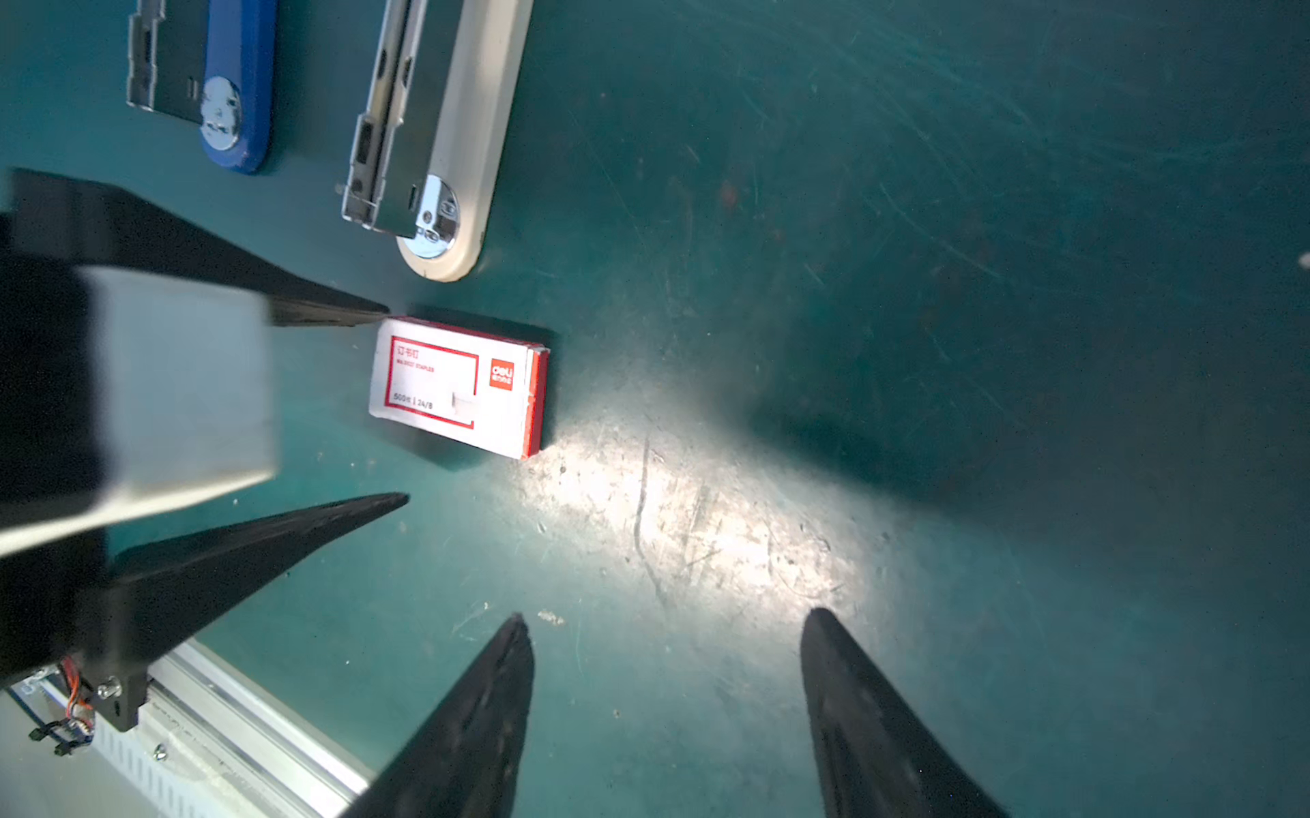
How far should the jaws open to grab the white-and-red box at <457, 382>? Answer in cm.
It measures about 4cm.
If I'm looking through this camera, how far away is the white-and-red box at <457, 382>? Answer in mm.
Roughly 168mm.
